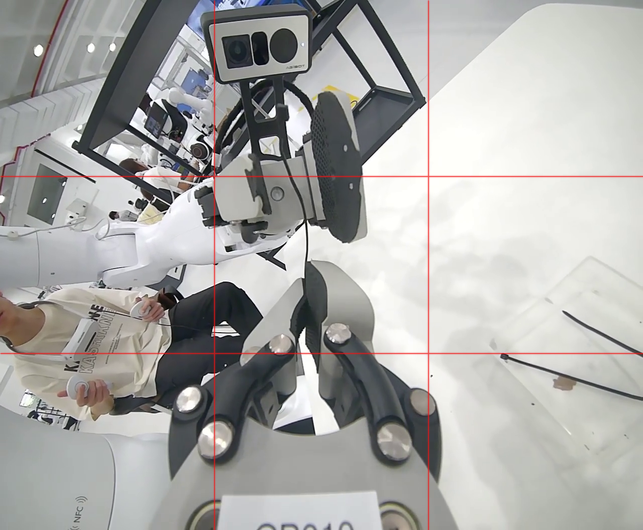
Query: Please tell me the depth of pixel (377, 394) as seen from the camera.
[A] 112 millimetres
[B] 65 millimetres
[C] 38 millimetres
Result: B
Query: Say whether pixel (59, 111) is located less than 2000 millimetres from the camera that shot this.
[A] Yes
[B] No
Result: B
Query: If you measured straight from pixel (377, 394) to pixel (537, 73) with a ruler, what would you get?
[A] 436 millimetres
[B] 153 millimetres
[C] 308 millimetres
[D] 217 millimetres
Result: A
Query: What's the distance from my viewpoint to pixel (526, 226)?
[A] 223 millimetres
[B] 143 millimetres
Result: A
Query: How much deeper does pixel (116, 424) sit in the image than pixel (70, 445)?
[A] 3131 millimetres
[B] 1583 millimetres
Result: B
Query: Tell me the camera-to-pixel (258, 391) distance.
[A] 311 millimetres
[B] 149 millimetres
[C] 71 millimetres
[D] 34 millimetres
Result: C
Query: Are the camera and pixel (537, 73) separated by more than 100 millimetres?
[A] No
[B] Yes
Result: B
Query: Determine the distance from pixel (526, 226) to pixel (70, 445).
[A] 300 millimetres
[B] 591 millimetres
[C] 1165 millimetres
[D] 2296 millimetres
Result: B
